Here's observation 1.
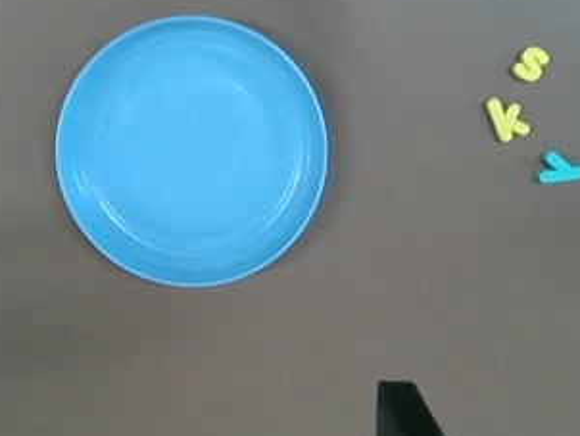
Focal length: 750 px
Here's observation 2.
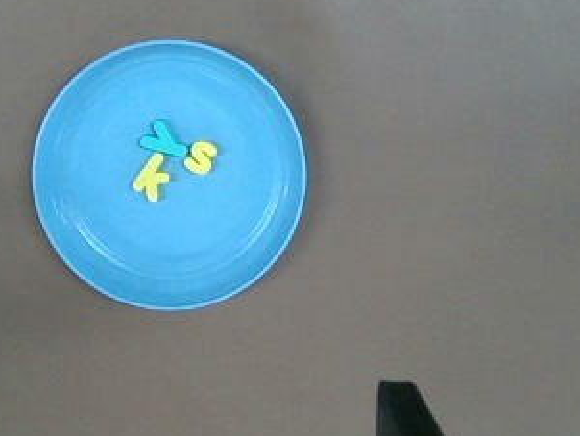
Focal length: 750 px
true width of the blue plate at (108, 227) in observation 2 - 20 cm.
